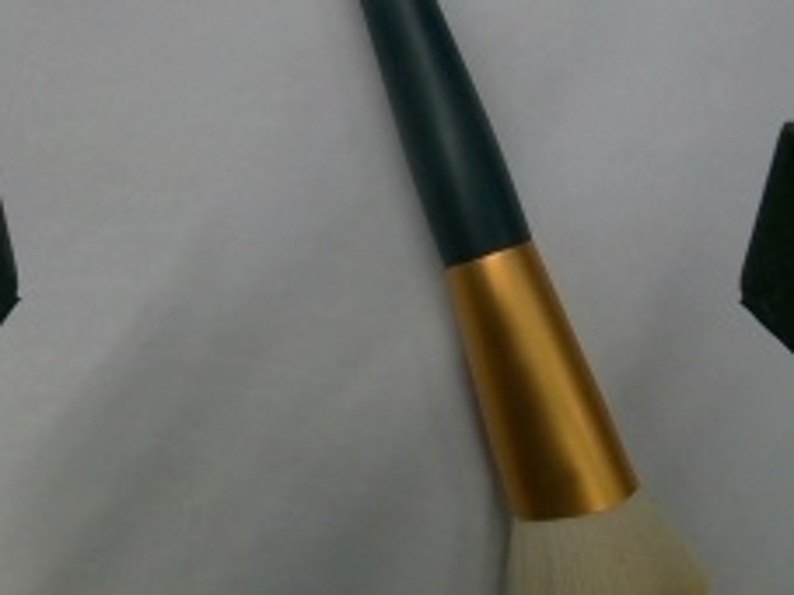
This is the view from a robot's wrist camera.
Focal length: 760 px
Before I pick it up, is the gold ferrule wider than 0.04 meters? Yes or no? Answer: no
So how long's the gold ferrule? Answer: roughly 0.046 meters
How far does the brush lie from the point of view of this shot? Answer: roughly 0.130 meters
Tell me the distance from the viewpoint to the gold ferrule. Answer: roughly 0.132 meters
